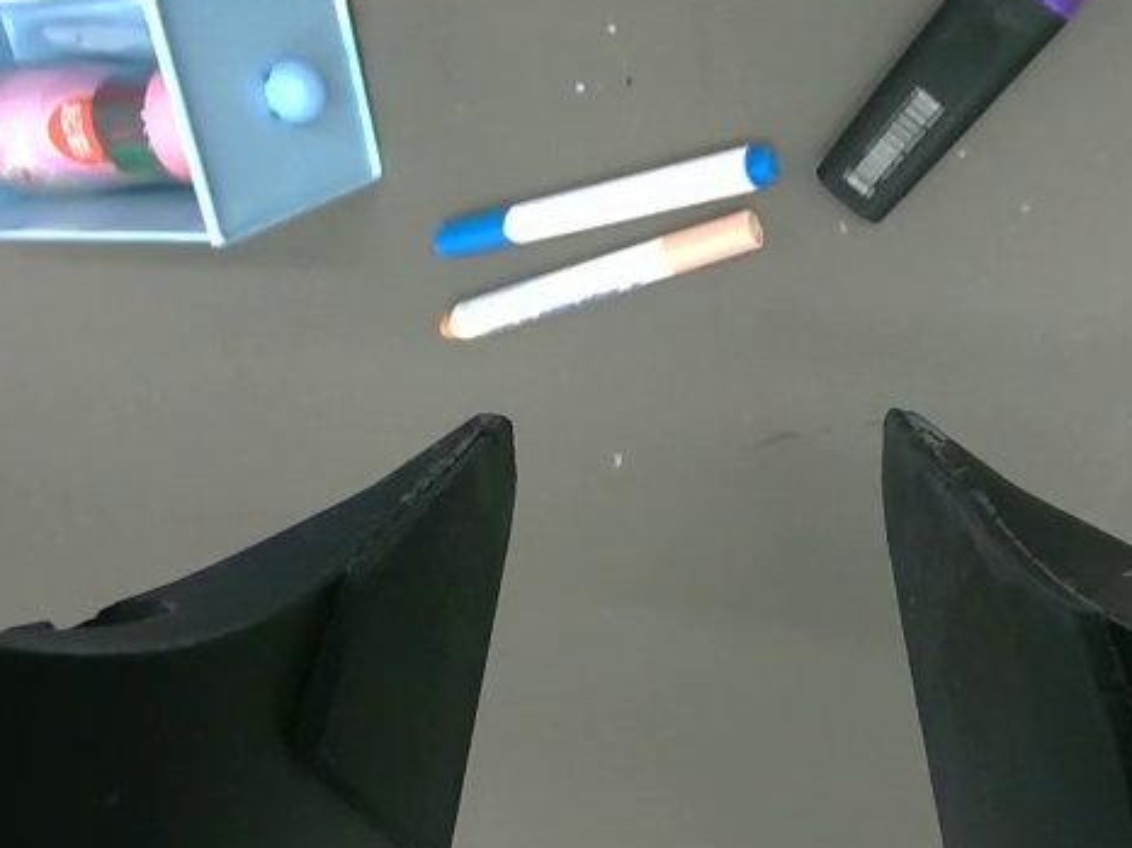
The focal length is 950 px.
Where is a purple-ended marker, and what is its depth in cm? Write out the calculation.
Position in the image: (985, 42)
Opposite edges: (942, 2), (1023, 69)
Apparent size = √((1023 − 942)² + (69 − 2)²) = 105 px
Real size ≈ 2.7 cm
Depth = focal length × real size / apparent size = 950 × 2.7 / 105 = 24.4 cm
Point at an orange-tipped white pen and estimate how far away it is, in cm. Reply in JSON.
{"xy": [601, 278], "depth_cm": 31.1}
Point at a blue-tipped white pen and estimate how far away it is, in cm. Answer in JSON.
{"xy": [606, 202], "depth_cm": 30.2}
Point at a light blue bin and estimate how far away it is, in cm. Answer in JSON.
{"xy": [297, 35], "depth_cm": 29.9}
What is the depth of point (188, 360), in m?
0.404
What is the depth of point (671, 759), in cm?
38.0
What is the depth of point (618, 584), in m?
0.359
